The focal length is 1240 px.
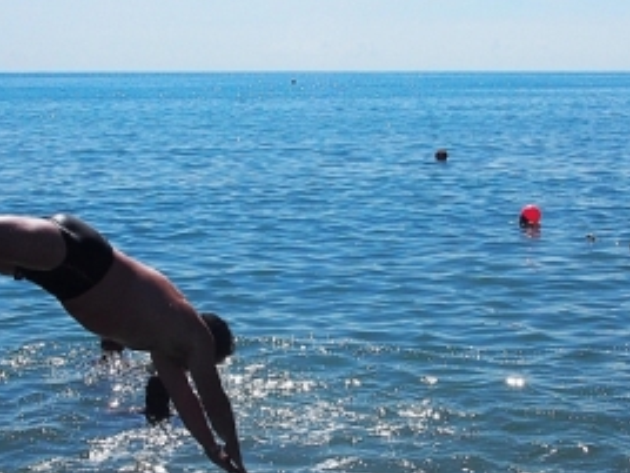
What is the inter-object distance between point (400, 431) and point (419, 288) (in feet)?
23.6

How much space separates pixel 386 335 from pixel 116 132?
171 ft

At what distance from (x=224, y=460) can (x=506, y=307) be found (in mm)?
9569

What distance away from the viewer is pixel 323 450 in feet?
35.9

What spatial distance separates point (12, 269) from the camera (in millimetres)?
7128

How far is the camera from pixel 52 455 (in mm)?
11021

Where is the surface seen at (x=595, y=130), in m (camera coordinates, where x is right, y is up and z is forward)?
(14.03, 5.25, 62.09)

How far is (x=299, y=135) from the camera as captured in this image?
61615mm

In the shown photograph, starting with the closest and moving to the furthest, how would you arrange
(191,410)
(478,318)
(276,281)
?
(191,410) < (478,318) < (276,281)

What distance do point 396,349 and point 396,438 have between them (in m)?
3.43

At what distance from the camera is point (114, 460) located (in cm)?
1093

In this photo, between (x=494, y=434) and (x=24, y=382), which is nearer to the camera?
(x=494, y=434)

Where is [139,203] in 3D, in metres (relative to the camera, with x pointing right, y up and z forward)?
(-4.33, 0.79, 31.06)

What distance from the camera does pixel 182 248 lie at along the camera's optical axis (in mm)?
23070

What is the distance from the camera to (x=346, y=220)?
2671 cm

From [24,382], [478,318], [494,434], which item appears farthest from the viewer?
[478,318]

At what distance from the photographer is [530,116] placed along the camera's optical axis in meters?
80.1

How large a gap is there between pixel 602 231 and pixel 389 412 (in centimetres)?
1349

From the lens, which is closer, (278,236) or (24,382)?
(24,382)

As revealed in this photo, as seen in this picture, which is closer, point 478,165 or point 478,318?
point 478,318

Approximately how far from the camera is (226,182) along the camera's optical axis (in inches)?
1435

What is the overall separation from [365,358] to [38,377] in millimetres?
3648

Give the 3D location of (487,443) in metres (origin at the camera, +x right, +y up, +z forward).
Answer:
(1.56, -1.86, 11.05)
